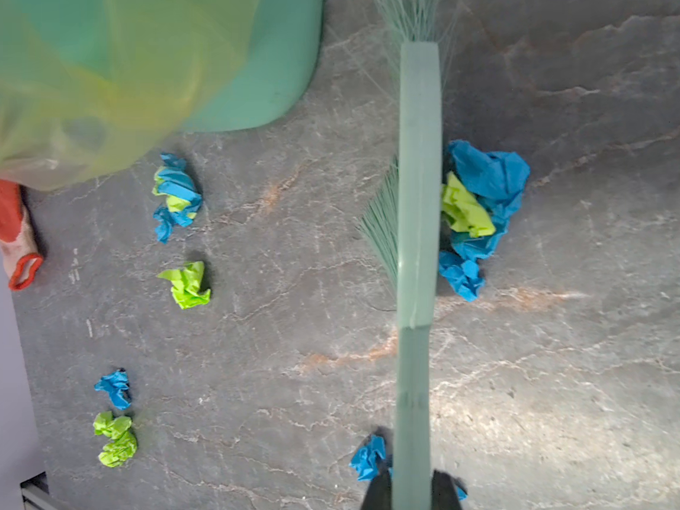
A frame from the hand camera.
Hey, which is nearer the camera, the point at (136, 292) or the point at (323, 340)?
The point at (323, 340) is closer to the camera.
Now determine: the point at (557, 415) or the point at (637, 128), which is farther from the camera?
The point at (557, 415) is deeper.
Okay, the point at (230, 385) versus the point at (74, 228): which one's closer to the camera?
The point at (230, 385) is the nearer one.
